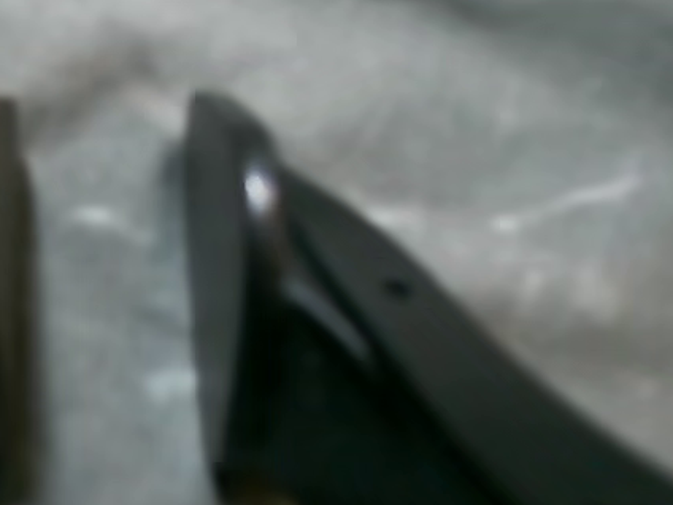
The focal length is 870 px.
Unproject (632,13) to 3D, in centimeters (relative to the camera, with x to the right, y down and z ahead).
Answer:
(4.4, -3.7, 15.1)

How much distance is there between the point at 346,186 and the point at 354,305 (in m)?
0.057

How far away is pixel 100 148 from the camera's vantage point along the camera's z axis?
0.126 m

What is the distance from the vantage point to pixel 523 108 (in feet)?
0.483

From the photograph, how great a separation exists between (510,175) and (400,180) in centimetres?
1.7

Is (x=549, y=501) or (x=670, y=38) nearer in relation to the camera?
(x=549, y=501)

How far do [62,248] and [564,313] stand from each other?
0.245 feet

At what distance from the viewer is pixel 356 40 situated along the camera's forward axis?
140 millimetres

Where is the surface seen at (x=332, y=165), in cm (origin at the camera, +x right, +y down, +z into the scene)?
(-0.1, -1.3, 13.7)

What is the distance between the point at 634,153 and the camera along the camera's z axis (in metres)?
0.151

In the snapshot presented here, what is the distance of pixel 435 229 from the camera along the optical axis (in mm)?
141

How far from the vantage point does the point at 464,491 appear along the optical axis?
6.7 cm

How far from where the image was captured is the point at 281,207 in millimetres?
95

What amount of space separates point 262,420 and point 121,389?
30 millimetres

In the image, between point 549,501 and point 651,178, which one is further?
point 651,178

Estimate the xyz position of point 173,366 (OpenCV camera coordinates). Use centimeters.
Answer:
(-2.3, 1.6, 12.2)

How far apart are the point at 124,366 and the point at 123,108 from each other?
39 mm

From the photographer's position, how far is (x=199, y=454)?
0.391 ft

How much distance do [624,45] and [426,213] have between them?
0.137ft

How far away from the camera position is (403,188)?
140 millimetres
